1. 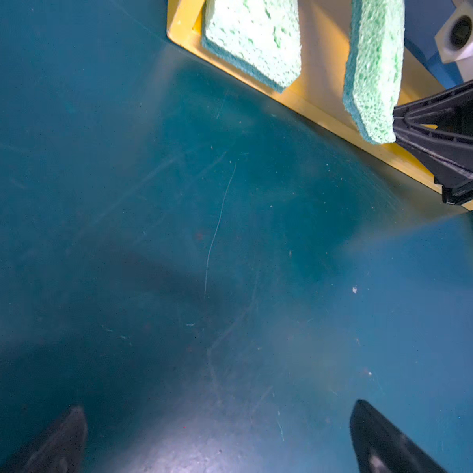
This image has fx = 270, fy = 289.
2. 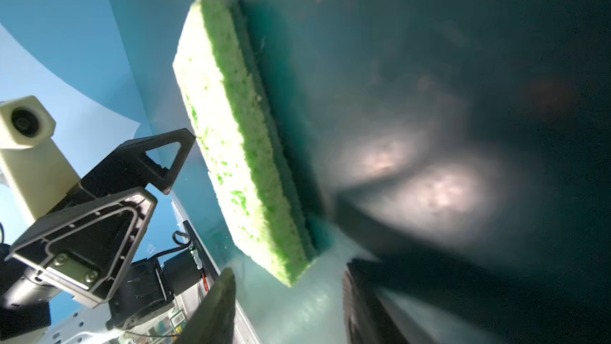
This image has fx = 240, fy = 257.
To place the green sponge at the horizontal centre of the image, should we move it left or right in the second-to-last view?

left

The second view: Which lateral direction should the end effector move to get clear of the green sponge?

right

